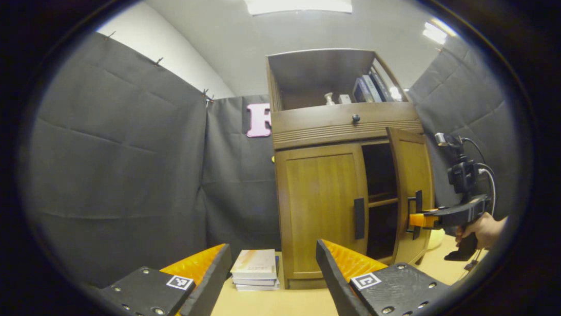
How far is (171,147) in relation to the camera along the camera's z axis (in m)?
0.973

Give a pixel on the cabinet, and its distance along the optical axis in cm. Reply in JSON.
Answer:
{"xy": [344, 192], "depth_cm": 49.2}

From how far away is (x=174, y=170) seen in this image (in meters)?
0.966

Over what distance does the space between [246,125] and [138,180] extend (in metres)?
0.950

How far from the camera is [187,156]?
1.109m

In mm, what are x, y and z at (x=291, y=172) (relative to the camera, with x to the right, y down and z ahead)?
(35, 54, 527)

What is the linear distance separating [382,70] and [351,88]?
0.946 ft

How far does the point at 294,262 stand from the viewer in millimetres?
467

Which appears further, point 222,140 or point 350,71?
point 222,140

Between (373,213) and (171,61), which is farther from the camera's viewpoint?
(171,61)

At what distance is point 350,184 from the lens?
49.5 centimetres

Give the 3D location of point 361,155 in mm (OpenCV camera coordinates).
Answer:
(274, -12, 509)

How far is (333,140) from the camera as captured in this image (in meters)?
0.520

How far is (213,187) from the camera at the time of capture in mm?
1175

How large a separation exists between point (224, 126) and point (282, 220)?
109.3 cm

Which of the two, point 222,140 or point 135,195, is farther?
point 222,140

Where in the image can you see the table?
[272,311]

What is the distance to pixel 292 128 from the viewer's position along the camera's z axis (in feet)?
1.837

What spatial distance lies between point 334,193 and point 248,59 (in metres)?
2.116
